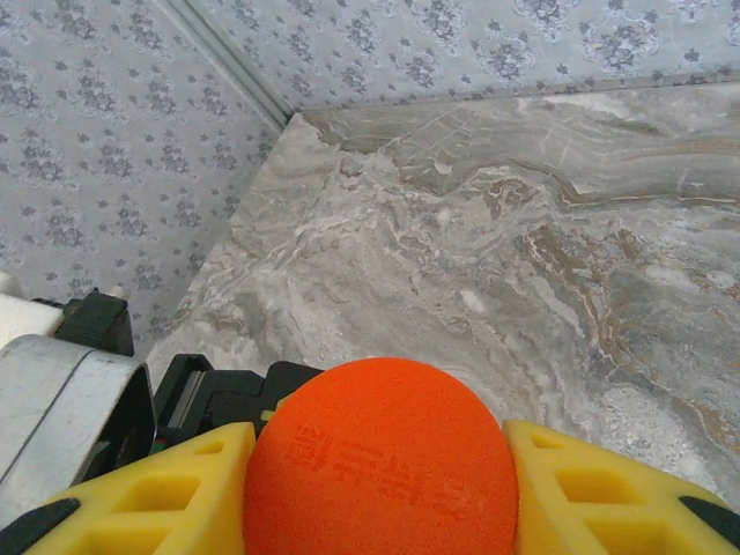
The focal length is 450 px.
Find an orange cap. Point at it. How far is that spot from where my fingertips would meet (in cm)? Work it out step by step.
Where the fingertips would meet: at (376, 449), depth ~ 9.3 cm
Orange cap: at (384, 459), depth ~ 8.4 cm
Forward = object depth - fingertip depth = 8.4 - 9.3 = -0.9 cm
Right of the fingertips ~ 0.1 cm
Down from the fingertips ~ -0.2 cm
Distance = sqrt(forward**2 + right**2 + down**2) = sqrt((-0.9)**2 + 0.1**2 + (-0.2)**2) = 0.9 cm
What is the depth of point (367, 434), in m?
0.087
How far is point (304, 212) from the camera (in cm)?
61.6
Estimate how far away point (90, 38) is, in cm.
57.9
